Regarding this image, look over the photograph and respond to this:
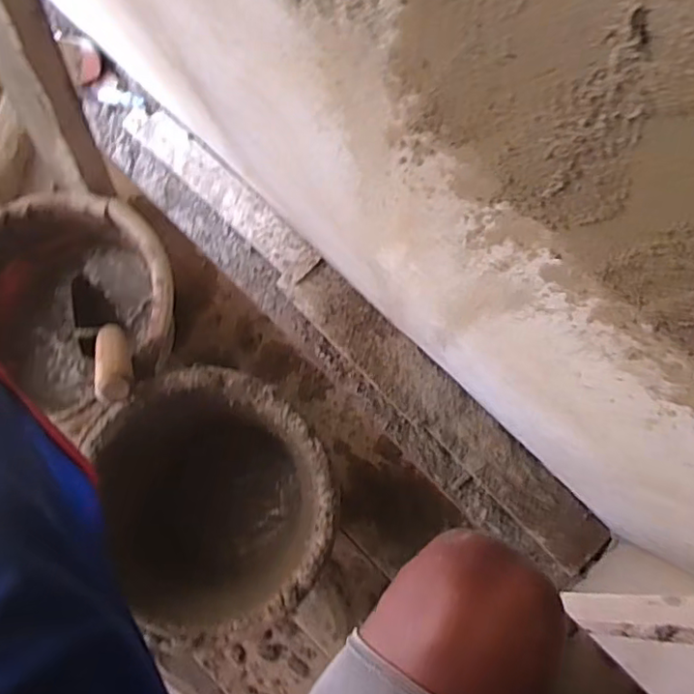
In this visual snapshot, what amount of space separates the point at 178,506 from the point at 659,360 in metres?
0.628

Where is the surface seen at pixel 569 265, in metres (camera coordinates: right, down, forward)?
(0.283, -0.104, 0.750)

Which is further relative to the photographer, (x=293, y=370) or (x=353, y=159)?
(x=353, y=159)

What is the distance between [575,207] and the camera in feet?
2.026

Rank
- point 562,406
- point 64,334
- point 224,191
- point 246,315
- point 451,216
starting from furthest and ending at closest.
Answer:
point 224,191
point 562,406
point 451,216
point 246,315
point 64,334

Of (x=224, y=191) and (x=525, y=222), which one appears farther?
(x=224, y=191)

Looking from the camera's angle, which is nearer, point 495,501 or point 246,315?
point 246,315

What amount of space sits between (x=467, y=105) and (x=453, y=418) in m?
2.033

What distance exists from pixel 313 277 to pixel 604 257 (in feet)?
7.067

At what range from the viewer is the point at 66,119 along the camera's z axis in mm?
576

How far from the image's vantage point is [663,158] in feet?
1.519

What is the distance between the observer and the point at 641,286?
2.098 feet

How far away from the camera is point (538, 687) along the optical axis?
350mm

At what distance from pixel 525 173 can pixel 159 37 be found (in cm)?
141.6

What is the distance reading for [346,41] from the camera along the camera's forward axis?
2.420ft

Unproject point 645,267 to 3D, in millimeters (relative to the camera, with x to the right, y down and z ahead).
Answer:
(304, -81, 603)

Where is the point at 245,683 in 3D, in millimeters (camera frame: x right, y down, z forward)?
(-119, 398, 698)

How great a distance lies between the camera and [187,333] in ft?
2.558

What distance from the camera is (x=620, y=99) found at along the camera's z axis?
17.55 inches

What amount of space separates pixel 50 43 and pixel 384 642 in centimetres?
54.8

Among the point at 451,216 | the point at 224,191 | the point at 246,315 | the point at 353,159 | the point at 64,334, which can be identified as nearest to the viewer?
the point at 64,334

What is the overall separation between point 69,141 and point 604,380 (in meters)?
0.869

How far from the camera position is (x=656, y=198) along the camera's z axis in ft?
1.668
